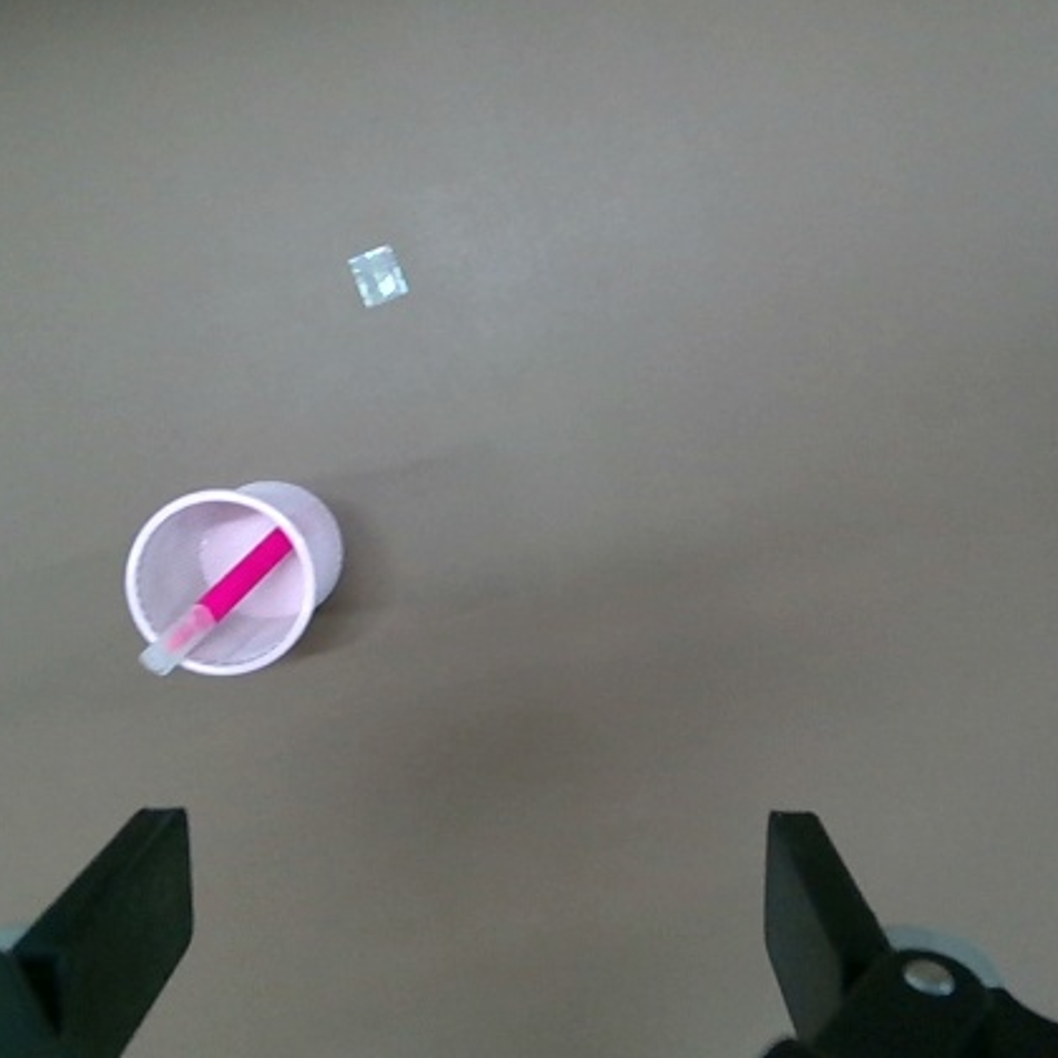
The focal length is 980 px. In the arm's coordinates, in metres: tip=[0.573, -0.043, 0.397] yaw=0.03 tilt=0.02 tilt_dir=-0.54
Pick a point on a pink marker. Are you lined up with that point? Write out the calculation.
Pink marker: pixel (248, 573)
Spot straight below the gripper: (514, 504)
Offset right in the image ≈ -0.137 m
Offset up in the image ≈ -0.024 m
Image right, in the arm's axes = (cos(yaw), sin(yaw)) = (cos(0.03), sin(0.03)) = (1.000, 0.030)
Image up, in the arm's axes = (-sin(yaw), cos(yaw)) = (-0.030, 1.000)
Move = offset right × image right + offset up × image up = -0.137 × (1.000, 0.030) + (-0.024) × (-0.030, 1.000) = (-0.136, -0.028) m
New position = tip + move = (0.573, -0.043) + (-0.136, -0.028) = (0.437, -0.071) m
Distance to move = √((-0.136)² + (-0.028)²) = 0.139 m
Lined up (within 0.02 m)? 0.139 ≥ 0.02, so no
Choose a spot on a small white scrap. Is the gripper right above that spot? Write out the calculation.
Small white scrap: pixel (376, 270)
Spot straight below the gripper: (514, 504)
Offset right in the image ≈ -0.075 m
Offset up in the image ≈ 0.133 m
Image right, in the arm's axes = (cos(yaw), sin(yaw)) = (cos(0.03), sin(0.03)) = (1.000, 0.030)
Image up, in the arm's axes = (-sin(yaw), cos(yaw)) = (-0.030, 1.000)
Move = offset right × image right + offset up × image up = -0.075 × (1.000, 0.030) + 0.133 × (-0.030, 1.000) = (-0.079, 0.131) m
New position = tip + move = (0.573, -0.043) + (-0.079, 0.131) = (0.494, 0.088) m
Distance to move = √((-0.079)² + 0.131²) = 0.153 m
Lined up (within 0.02 m)? 0.153 ≥ 0.02, so no
